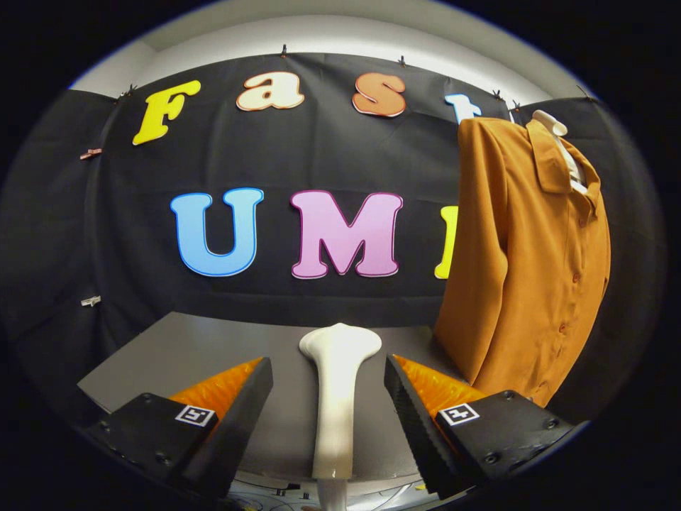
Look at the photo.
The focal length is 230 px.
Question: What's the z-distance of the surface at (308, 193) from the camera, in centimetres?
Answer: About 67.9 centimetres.

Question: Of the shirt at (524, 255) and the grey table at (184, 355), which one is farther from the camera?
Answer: the grey table

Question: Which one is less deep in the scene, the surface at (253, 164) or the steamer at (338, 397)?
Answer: The steamer at (338, 397) is closer.

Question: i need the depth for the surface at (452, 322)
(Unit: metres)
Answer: Estimated at 0.287 metres.

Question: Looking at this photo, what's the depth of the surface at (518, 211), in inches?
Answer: Around 7.9 inches.

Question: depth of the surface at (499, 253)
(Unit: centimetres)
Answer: Depth: 21.1 centimetres.

